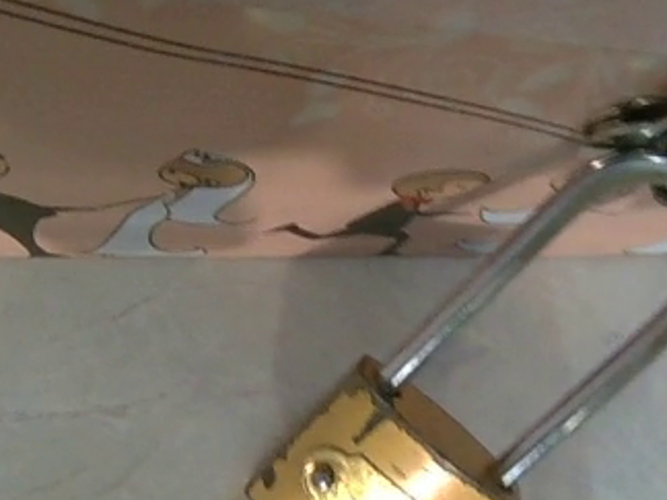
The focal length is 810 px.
<question>Is the gap between the camera and the surface at [571, 29] smaller than 2 inches? Answer yes or no.</question>
<answer>no</answer>
<question>Work out how far the surface at [186, 233] is from the camera's viewpoint. Use inches.</question>
<answer>4.6 inches</answer>
<question>Depth of the surface at [60, 305] from the viewer? Use inches.</question>
<answer>4.7 inches</answer>
